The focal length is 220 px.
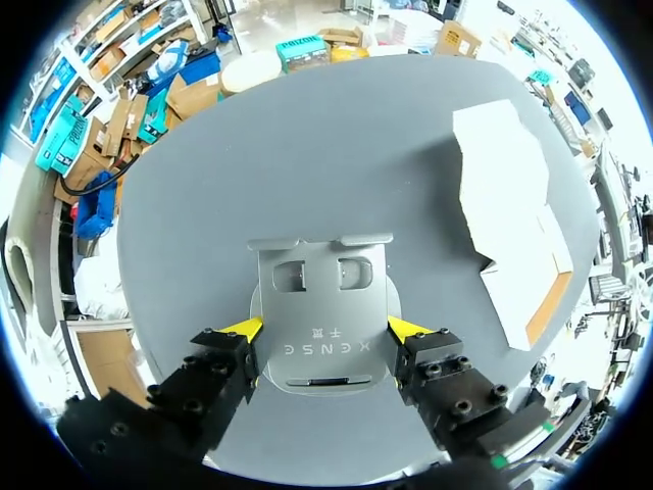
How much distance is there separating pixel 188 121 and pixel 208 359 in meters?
0.41

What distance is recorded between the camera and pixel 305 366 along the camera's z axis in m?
0.09

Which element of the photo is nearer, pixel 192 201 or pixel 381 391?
pixel 381 391

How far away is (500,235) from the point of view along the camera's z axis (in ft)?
0.59

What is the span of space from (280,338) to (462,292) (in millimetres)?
233

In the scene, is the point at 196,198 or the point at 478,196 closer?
the point at 478,196

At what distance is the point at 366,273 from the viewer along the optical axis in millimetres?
98

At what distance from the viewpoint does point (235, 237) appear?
0.801ft

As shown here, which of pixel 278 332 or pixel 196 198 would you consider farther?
pixel 196 198

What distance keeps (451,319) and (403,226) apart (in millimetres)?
131

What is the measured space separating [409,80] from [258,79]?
2.783ft

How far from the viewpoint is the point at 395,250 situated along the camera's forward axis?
0.782 feet

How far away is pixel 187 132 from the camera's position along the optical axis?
11.25 inches

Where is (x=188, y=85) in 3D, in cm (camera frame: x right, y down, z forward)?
(-110.1, -121.6, 108.9)

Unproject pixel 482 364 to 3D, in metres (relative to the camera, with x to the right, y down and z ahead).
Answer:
(0.212, 0.172, 0.202)

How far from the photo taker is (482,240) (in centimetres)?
17.8

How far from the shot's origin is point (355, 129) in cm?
27.6
